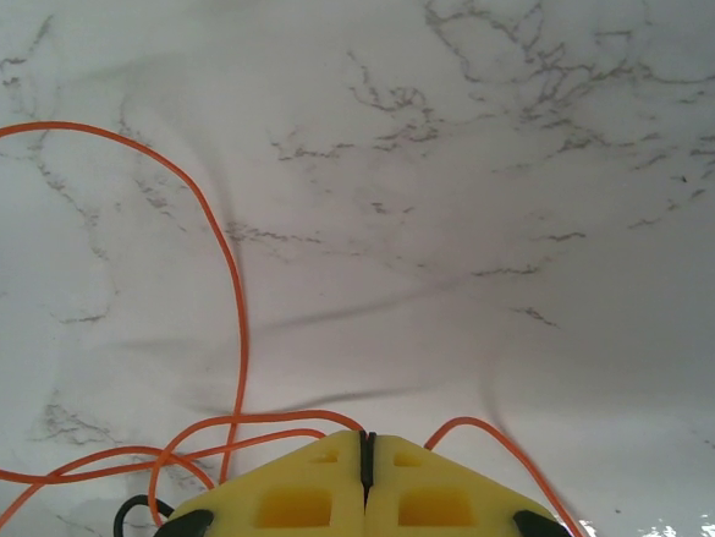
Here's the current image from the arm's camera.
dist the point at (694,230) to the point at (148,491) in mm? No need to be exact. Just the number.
176
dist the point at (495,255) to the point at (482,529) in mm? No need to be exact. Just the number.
78
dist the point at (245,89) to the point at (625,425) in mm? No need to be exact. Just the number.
138
